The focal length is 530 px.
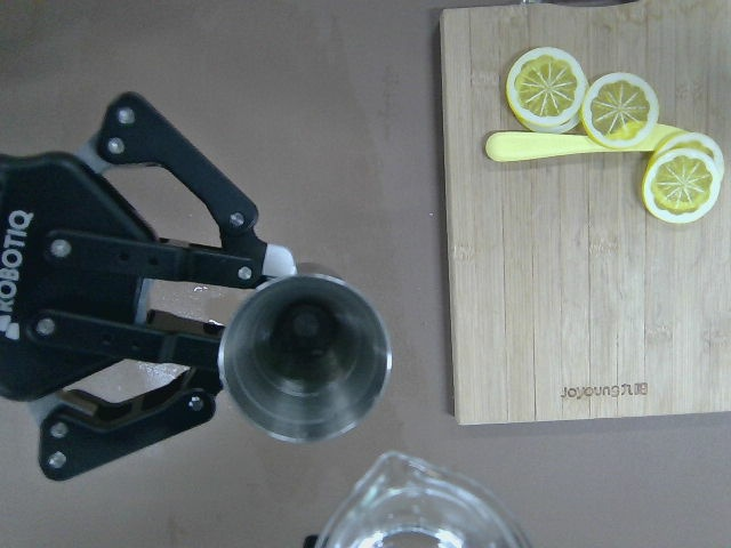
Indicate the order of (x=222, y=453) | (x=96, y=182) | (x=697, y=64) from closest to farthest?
(x=96, y=182) < (x=697, y=64) < (x=222, y=453)

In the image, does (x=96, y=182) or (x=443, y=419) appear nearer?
(x=96, y=182)

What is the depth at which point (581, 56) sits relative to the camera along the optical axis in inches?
15.70

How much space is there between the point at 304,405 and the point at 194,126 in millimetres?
328

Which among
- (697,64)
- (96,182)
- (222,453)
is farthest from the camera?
(222,453)

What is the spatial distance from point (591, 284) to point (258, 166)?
28.3cm

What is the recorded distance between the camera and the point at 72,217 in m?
0.168

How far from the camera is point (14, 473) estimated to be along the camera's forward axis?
0.460m

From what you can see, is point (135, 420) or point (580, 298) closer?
point (135, 420)

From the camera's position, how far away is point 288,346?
198 mm

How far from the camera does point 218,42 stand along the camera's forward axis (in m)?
0.418

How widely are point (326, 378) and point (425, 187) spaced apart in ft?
0.913

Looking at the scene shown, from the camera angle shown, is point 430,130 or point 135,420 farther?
point 430,130

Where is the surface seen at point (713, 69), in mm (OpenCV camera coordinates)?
(263, -155, 399)

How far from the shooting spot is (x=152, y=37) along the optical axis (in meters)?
0.418

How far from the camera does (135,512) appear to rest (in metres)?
0.463

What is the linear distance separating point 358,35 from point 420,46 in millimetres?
50

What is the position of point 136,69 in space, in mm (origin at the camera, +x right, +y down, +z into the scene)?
(-184, -162, 421)

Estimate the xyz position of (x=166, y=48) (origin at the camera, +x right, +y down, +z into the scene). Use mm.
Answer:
(-159, -178, 419)

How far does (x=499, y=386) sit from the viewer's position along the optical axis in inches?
16.94

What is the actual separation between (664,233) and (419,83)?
0.740 feet

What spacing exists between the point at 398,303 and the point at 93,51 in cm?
31.7

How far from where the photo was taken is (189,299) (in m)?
0.441
